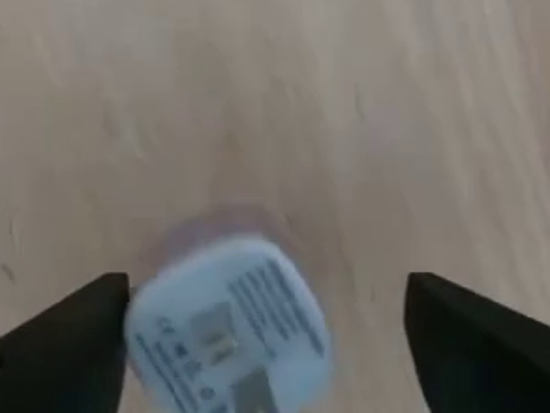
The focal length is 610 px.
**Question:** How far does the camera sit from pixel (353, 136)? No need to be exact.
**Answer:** 127 mm

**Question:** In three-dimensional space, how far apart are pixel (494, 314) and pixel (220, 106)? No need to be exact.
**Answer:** 63 mm

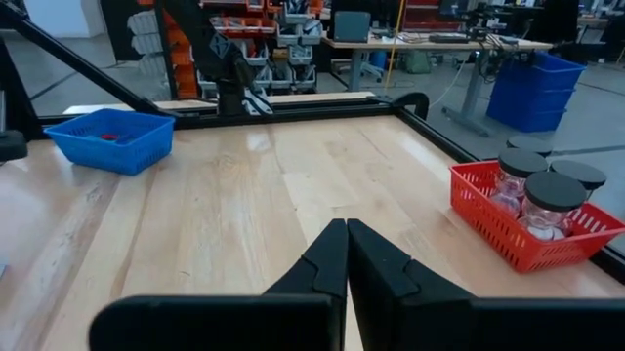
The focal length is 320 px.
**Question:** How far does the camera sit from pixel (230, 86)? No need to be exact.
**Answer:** 626 mm

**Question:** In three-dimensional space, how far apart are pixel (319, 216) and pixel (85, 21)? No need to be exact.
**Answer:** 4997 mm

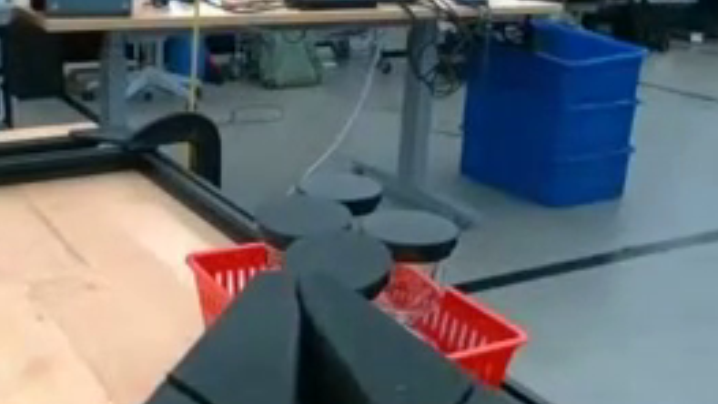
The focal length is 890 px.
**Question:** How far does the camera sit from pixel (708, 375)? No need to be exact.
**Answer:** 2239 mm

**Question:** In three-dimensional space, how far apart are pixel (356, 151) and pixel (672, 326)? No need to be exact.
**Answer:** 1458 mm

